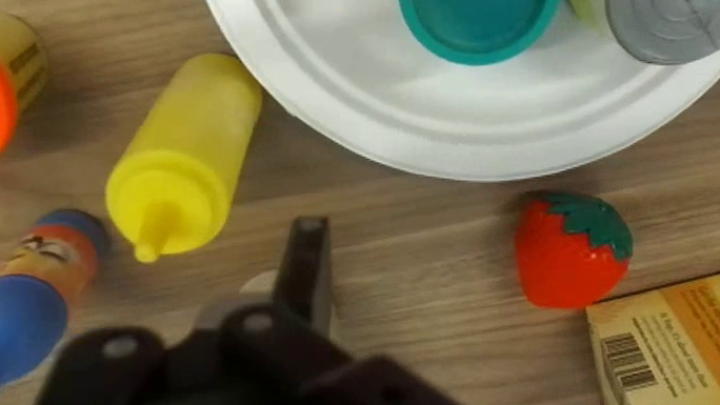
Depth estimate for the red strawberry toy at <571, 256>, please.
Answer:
about 11.5 in
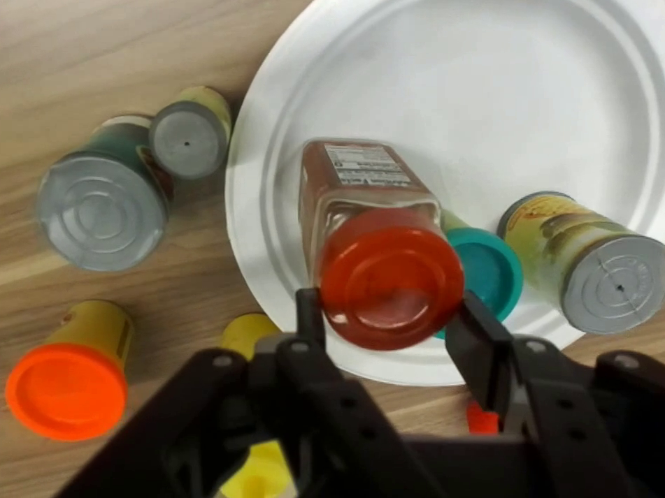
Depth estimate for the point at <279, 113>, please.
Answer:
about 8.4 in
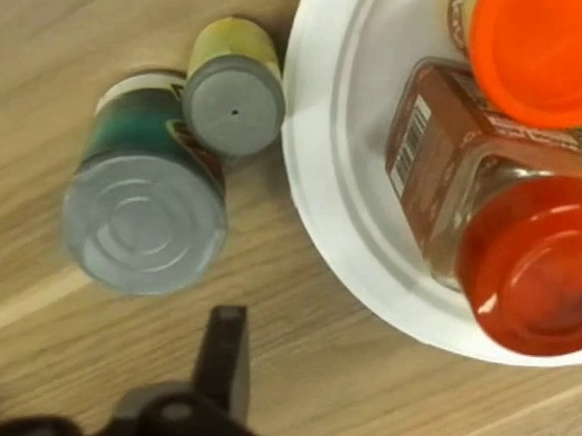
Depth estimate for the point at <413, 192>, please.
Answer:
about 8.9 in
